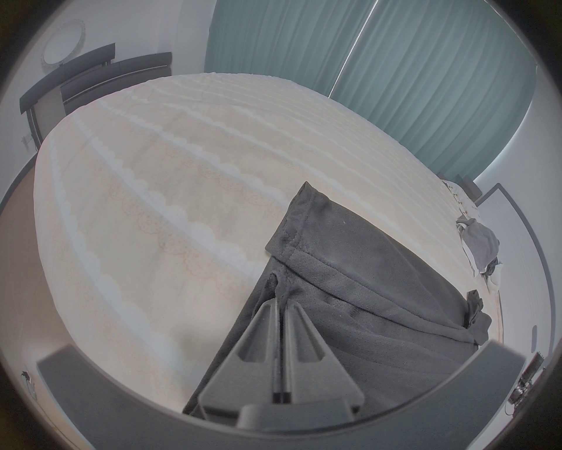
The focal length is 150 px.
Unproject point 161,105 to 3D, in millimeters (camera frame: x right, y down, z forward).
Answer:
(-234, -235, 200)

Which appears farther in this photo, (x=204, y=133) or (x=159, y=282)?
(x=204, y=133)

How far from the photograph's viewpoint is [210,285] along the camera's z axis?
9.1 cm

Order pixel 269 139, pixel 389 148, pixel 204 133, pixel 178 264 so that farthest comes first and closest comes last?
pixel 389 148 → pixel 269 139 → pixel 204 133 → pixel 178 264

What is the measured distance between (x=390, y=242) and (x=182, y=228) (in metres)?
0.217

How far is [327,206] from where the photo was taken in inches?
6.13

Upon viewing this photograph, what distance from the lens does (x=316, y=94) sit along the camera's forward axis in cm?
75.0

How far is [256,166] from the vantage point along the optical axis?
0.169 metres

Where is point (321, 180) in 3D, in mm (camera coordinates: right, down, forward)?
(54, -59, 192)

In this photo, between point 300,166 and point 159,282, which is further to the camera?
point 300,166

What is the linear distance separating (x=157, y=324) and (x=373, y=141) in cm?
67.0

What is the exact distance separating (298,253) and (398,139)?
66.36 inches

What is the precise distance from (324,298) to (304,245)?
4.4cm

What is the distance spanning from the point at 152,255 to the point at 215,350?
0.252 ft

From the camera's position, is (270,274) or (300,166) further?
(300,166)

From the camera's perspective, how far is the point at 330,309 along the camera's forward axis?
9.8 cm

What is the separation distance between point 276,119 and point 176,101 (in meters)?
0.218

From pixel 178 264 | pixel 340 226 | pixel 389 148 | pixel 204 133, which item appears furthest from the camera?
pixel 389 148

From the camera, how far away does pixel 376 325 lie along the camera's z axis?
103 mm

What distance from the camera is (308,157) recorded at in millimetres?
216

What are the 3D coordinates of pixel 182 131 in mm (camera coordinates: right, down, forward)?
(-138, -130, 168)

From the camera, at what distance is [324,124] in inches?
13.93

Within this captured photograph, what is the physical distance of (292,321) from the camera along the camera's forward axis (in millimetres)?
66
